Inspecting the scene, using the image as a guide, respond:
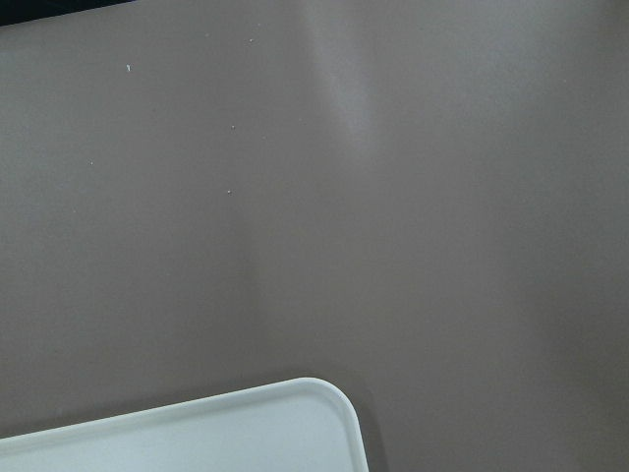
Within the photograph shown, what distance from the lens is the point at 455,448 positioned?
298 mm

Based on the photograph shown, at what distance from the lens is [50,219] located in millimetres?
375

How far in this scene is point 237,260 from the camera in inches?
13.77

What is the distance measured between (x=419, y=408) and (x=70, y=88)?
39.7 cm

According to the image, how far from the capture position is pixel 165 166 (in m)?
0.38

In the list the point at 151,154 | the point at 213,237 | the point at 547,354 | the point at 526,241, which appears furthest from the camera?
the point at 151,154

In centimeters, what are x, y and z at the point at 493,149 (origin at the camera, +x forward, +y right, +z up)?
(35.4, 13.8, 6.9)

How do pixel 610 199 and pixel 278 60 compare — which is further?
pixel 278 60

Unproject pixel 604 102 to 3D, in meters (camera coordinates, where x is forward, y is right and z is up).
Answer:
(0.356, 0.227, 0.106)

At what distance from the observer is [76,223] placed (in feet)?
1.22

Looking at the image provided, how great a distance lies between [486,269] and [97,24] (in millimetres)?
409

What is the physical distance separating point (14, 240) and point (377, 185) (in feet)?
0.98

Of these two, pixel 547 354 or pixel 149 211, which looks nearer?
pixel 547 354

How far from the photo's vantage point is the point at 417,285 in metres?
0.33

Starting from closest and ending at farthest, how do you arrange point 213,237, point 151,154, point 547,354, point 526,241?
point 547,354 < point 526,241 < point 213,237 < point 151,154

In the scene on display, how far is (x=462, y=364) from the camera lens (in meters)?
0.31

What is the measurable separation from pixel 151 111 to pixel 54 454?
0.905 ft

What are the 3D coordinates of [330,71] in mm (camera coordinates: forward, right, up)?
(389, 13, 142)

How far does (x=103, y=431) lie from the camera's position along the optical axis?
321mm

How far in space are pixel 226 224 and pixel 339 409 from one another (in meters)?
0.16

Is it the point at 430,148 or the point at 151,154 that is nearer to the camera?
the point at 430,148

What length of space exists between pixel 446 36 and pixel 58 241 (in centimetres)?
36.3

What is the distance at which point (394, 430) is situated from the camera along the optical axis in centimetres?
30.4
